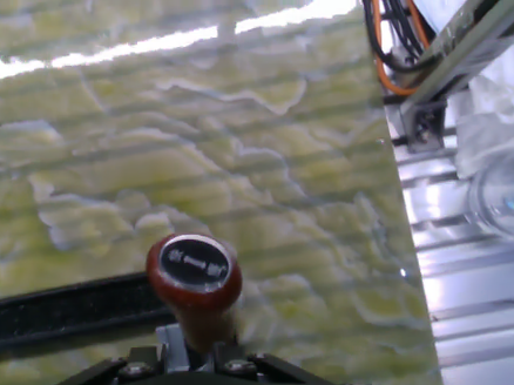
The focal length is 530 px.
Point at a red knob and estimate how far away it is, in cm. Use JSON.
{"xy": [191, 265], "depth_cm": 27.4}
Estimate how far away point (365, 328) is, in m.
0.463
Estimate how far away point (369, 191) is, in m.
0.474
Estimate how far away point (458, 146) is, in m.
0.466
